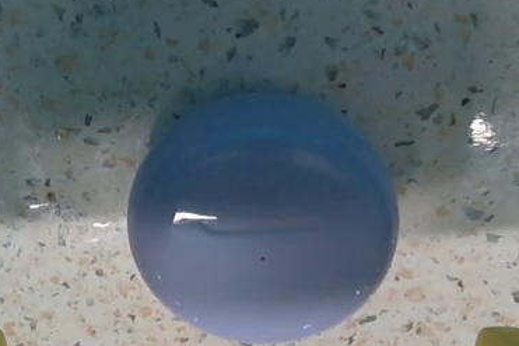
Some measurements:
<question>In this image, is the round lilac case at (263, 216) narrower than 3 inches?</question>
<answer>Yes</answer>
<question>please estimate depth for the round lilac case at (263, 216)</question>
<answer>3.7 inches</answer>
